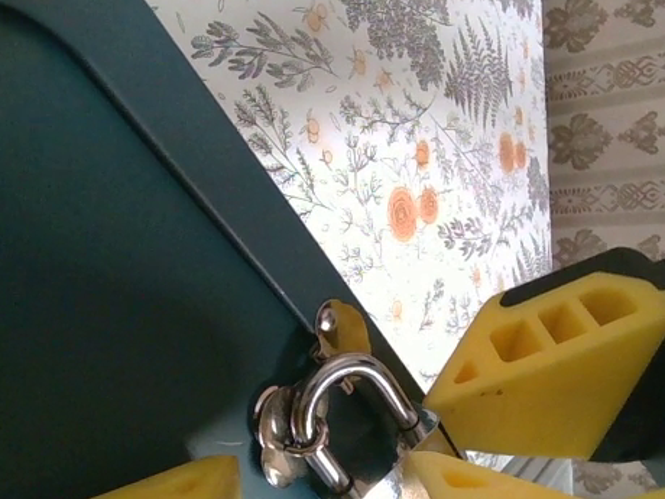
> How far does the surface at (570, 22) lie from the point of view of this shot?
Approx. 70.0 centimetres.
> Give me the depth of the surface at (469, 443).
Approx. 14.0 centimetres.
> distance from camera to the surface at (499, 39)?
Approx. 55.5 centimetres.
> Depth estimate for the surface at (323, 368), please.
Approx. 10.6 centimetres.
